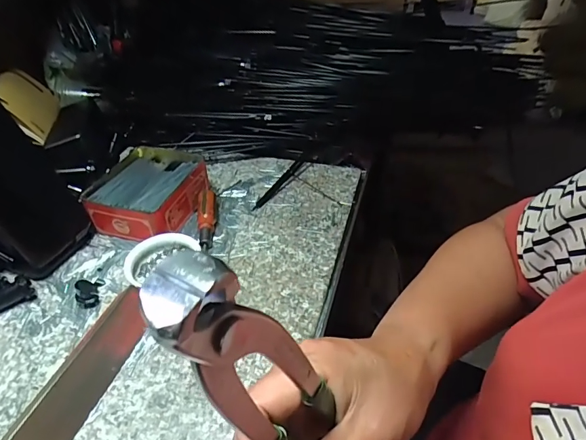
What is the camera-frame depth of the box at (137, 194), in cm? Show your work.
Edges: (88, 187), (209, 187)
Physical span parallel to the image plane ≈ 14.3 cm
Span in pixels = 209 − 88 = 121 px
Focal length ≈ 410 px
Distance = focal length × physical span / span in pixels = 410 × 14.3 / 121 = 48.5 cm
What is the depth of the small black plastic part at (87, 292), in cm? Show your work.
Edges: (74, 284), (104, 284)
Physical span parallel to the image plane ≈ 2.8 cm
Span in pixels = 104 − 74 = 30 px
Distance = focal length × physical span / span in pixels = 410 × 2.8 / 30 = 38.3 cm
